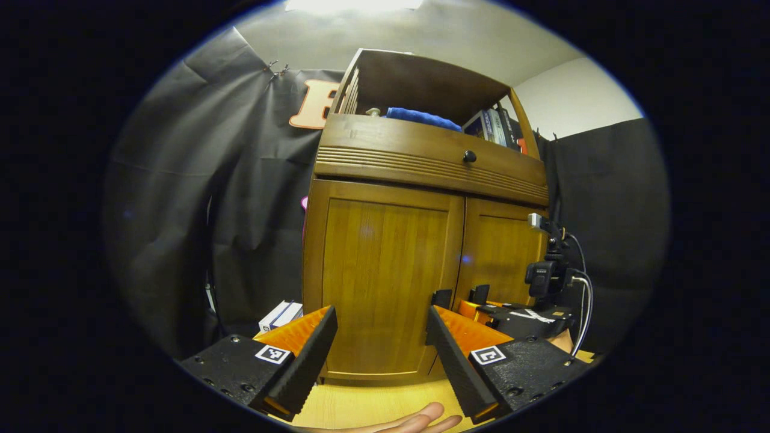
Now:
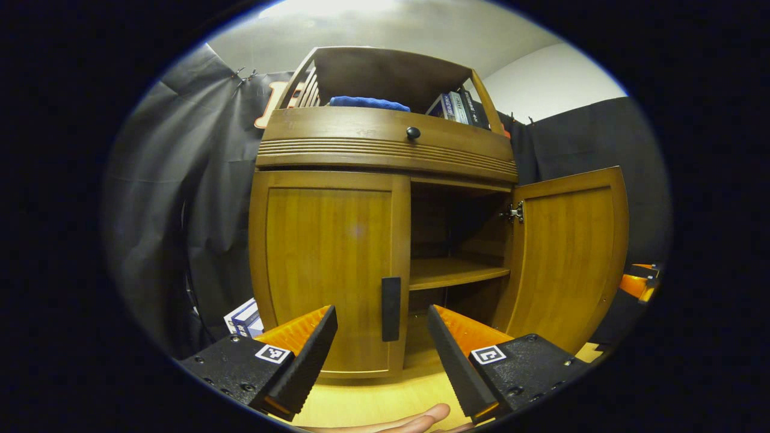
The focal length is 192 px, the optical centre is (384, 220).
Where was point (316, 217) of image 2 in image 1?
[378, 231]
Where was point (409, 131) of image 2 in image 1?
[466, 154]
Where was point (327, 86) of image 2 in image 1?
[368, 90]
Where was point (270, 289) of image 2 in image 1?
[322, 297]
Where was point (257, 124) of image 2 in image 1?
[293, 122]
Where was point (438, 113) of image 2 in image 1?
[477, 130]
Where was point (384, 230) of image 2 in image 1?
[439, 246]
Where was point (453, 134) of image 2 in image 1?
[500, 158]
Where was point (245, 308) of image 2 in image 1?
[281, 313]
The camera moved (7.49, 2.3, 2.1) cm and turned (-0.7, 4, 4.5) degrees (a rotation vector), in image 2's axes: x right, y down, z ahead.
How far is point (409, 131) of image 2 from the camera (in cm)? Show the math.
Match in image 1: (466, 154)
Lens distortion: too large to triangulate
Depth: about 30.1 cm
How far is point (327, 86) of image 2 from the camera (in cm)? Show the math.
Match in image 1: (368, 90)
Lens distortion: too large to triangulate
Depth: about 56.6 cm
